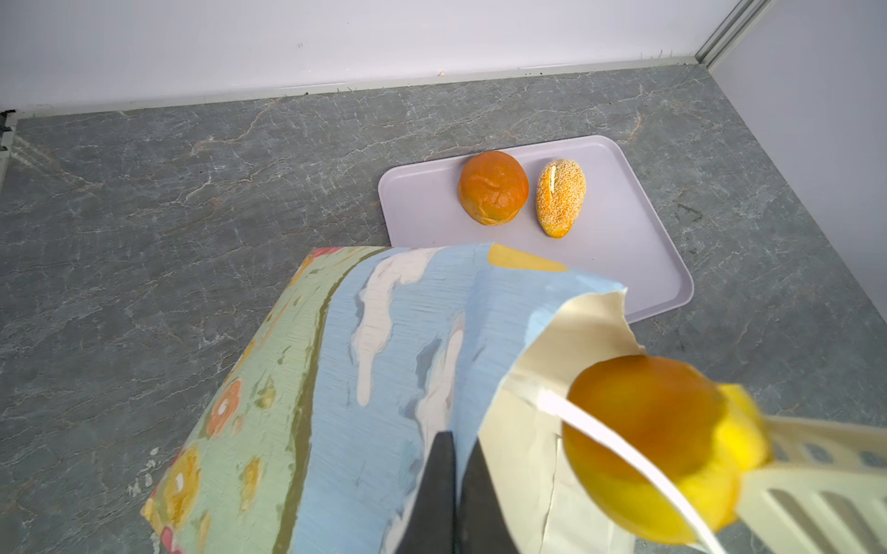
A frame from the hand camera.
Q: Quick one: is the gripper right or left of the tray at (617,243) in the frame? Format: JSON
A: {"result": "left"}
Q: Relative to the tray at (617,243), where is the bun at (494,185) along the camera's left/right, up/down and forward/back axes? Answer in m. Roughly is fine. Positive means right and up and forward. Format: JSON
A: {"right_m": -0.18, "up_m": 0.06, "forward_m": -0.05}
